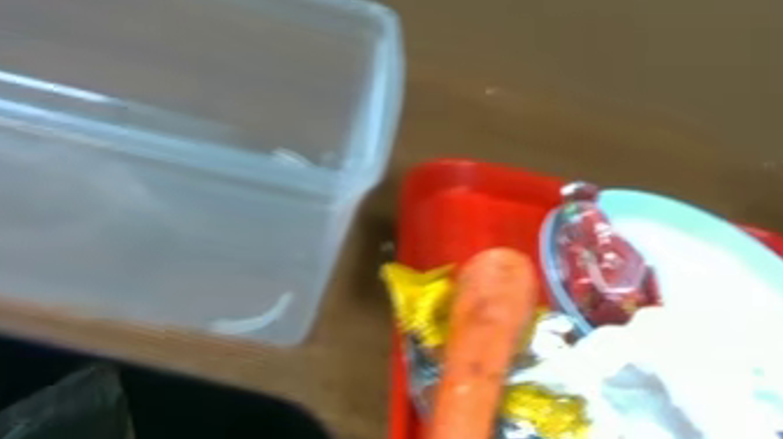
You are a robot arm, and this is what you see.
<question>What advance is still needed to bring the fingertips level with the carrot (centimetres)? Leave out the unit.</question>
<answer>19.0</answer>
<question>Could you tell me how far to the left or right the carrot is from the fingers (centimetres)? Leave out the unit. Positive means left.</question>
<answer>+0.4</answer>
